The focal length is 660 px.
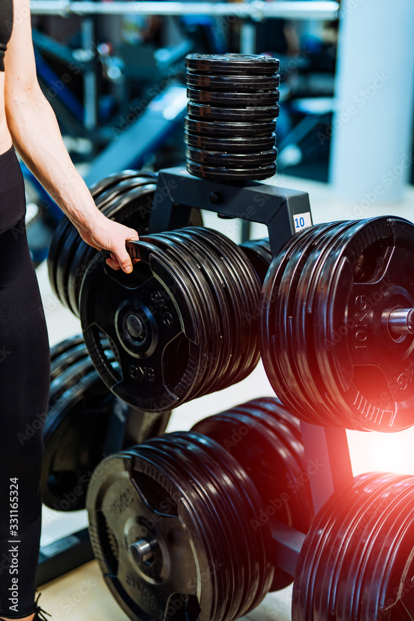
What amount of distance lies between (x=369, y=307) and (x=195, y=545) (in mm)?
605

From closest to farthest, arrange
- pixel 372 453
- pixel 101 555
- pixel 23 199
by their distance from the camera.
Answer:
pixel 23 199 < pixel 101 555 < pixel 372 453

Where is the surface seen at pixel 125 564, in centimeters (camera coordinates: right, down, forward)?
(-20, 61, 160)

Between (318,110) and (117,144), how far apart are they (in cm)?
266

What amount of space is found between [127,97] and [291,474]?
5863 millimetres

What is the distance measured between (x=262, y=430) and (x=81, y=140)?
214 inches

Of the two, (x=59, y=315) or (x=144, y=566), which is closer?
(x=144, y=566)

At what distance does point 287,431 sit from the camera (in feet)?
5.50

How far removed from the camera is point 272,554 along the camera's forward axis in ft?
4.87

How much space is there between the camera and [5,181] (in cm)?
111

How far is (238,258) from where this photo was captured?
4.68ft

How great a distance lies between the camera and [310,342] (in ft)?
3.84

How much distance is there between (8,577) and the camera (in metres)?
1.28

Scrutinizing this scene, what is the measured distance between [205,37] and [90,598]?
5504 mm

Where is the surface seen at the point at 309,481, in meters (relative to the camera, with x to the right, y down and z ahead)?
(0.24, 0.40, 1.55)

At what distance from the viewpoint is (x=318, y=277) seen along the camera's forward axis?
1.16 meters

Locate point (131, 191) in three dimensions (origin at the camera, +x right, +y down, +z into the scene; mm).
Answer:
(-201, -316, 1766)

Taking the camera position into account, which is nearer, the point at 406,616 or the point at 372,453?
the point at 406,616

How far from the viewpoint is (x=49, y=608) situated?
170cm

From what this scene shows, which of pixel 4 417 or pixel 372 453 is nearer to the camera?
pixel 4 417

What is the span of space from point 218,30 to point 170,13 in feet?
10.1

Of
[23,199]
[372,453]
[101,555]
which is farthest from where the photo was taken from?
[372,453]

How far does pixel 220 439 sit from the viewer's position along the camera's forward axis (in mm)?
1705
